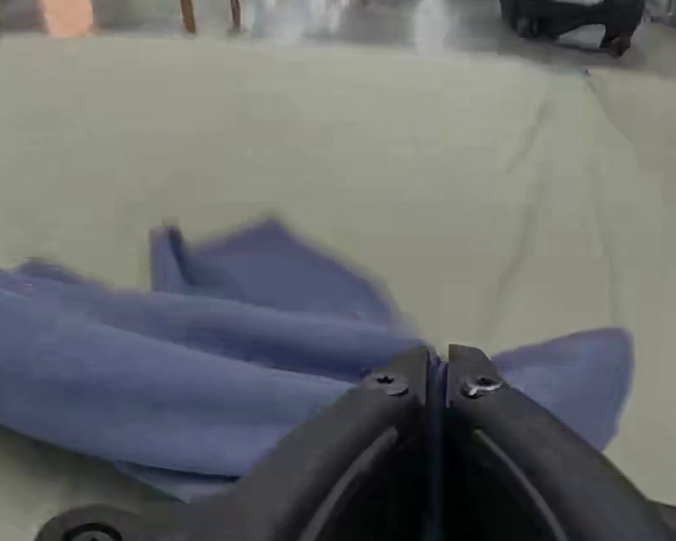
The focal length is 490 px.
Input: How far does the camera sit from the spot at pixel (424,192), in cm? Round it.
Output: 61 cm
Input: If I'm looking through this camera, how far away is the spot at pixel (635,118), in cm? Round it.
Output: 73 cm
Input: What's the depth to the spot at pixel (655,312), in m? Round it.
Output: 0.45 m
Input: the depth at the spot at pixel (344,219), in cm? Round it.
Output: 57 cm
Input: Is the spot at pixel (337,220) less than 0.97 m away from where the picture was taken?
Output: Yes
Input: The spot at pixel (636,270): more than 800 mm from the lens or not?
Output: No
